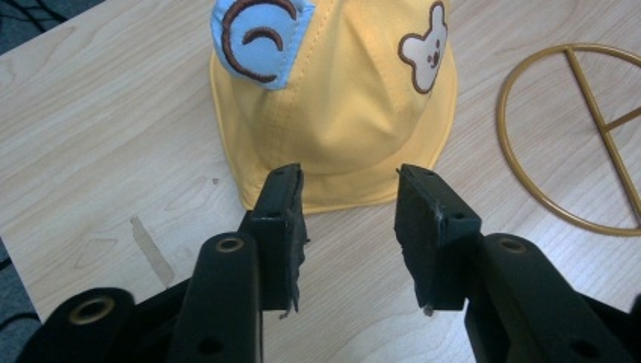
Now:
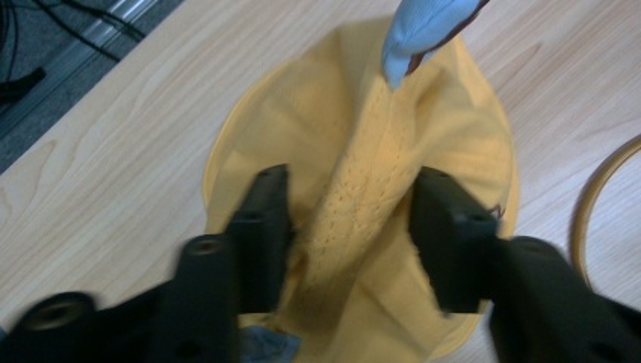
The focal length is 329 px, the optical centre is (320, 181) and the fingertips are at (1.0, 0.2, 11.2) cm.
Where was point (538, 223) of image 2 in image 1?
[472, 105]
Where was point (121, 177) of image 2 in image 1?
[134, 57]
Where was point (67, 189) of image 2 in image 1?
[78, 64]
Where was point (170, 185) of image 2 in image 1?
[177, 65]
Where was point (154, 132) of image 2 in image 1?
[171, 26]
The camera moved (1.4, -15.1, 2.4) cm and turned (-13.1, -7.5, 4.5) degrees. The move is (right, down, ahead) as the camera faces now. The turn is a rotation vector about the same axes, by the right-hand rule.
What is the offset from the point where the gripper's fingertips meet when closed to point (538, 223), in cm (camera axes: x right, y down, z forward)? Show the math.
In image 1: (472, 105)
Lens distortion: small
With the camera's turn undone = (472, 105) rotated by (13.1, 7.5, -4.5) degrees = (535, -6)
Shift in y = -6 − 223 = -229 px
Pixels from centre = -6 − 181 = -187 px
Depth = (focal length × move down − pixels from centre × move ahead) ÷ shift = (329 × (-15.1) − (-187) × 2.4) ÷ (-229) = (-4967.9 − (-448.8)) ÷ (-229) = -4519.1 ÷ (-229) = 19.7 cm
Right of the camera = (x − centre x) × depth ÷ focal length = (538 − 320) × 19.7 ÷ 329 = 13.1 cm
Down from the camera = (y − centre y) × depth ÷ focal length = (223 − 181) × 19.7 ÷ 329 = 2.5 cm
Offset = (right, down, depth) − fingertips = (13.1, 2.5, 19.7) − (1.0, 0.2, 11.2) = (12.1, 2.3, 8.5) cm
Between the fingers? no
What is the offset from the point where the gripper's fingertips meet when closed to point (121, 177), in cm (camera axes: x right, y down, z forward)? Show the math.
In image 1: (134, 57)
Lens distortion: small
With the camera's turn undone = (134, 57) rotated by (13.1, 7.5, -4.5) degrees = (158, -11)
Shift in y = -11 − 177 = -188 px
Pixels from centre = -11 − 181 = -192 px
Depth = (focal length × move down − pixels from centre × move ahead) ÷ shift = (329 × (-15.1) − (-192) × 2.4) ÷ (-188) = (-4967.9 − (-460.8)) ÷ (-188) = -4507.1 ÷ (-188) = 24.0 cm
Right of the camera = (x − centre x) × depth ÷ focal length = (121 − 320) × 24.0 ÷ 329 = -14.5 cm
Down from the camera = (y − centre y) × depth ÷ focal length = (177 − 181) × 24.0 ÷ 329 = -0.3 cm
Offset = (right, down, depth) − fingertips = (-14.5, -0.3, 24.0) − (1.0, 0.2, 11.2) = (-15.5, -0.5, 12.8) cm
Between the fingers? no
